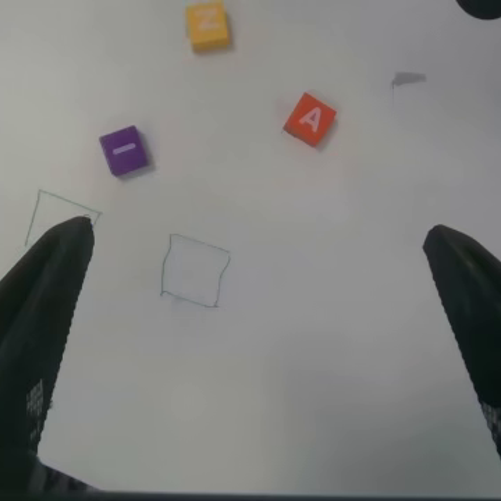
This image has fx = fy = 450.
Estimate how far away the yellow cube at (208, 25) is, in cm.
35.3
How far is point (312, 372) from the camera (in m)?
0.37
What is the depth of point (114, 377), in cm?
36.3
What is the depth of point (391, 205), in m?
0.37
